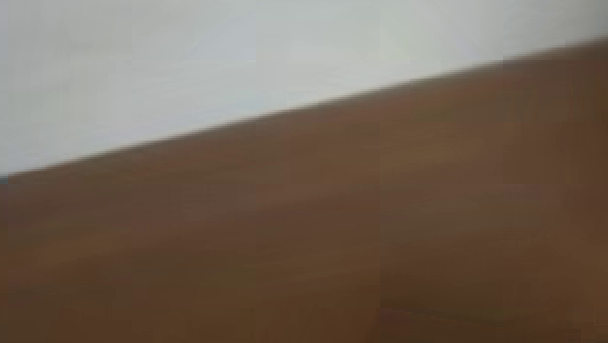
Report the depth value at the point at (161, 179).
57.6 cm
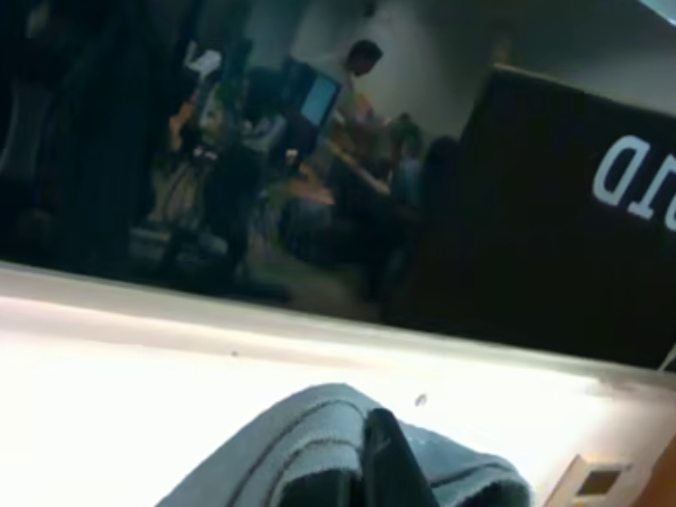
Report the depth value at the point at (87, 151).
47.2 cm
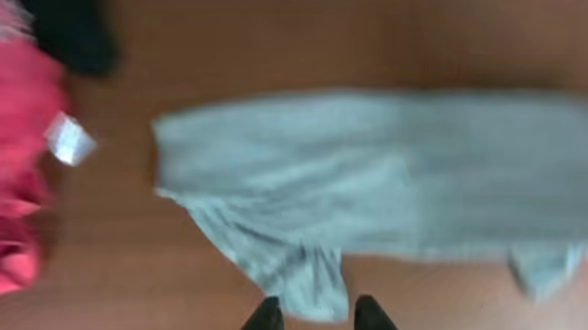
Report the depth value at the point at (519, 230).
42.9 cm
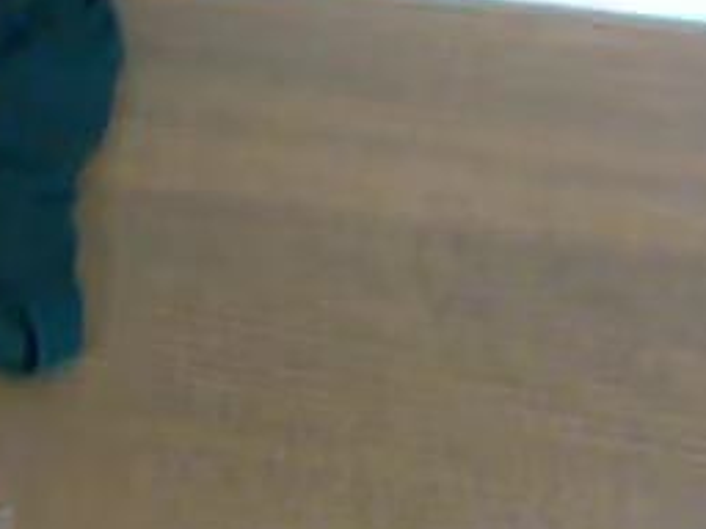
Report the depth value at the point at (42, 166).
38.6 cm
